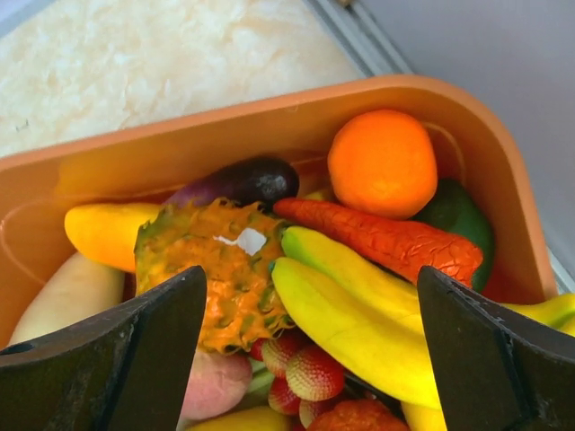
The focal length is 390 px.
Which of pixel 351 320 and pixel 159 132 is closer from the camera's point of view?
pixel 351 320

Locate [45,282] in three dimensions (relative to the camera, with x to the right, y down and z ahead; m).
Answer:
(-0.204, 0.057, 0.345)

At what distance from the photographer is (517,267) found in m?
0.224

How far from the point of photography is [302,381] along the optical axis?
0.832ft

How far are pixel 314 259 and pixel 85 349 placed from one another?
160mm

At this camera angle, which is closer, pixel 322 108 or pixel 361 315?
pixel 361 315

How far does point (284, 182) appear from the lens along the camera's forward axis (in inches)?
11.38

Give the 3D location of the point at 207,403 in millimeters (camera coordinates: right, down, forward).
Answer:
(-58, 136, 285)

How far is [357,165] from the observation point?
0.787 feet

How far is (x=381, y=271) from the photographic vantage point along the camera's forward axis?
23.7 centimetres

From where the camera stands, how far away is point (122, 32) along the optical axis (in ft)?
1.494

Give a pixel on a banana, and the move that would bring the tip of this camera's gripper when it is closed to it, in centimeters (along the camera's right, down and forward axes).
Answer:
(345, 306), offset (2.2, 2.7, 5.5)

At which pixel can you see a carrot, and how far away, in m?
(381, 237), 0.224 m

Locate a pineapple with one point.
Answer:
[211, 260]

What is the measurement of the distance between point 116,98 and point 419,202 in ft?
1.191

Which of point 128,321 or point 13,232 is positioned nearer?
point 128,321

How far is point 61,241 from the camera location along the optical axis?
348 mm

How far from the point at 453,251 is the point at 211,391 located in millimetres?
197

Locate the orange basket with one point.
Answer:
(211, 126)

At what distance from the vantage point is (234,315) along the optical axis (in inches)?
9.03

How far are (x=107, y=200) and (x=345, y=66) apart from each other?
0.273 metres
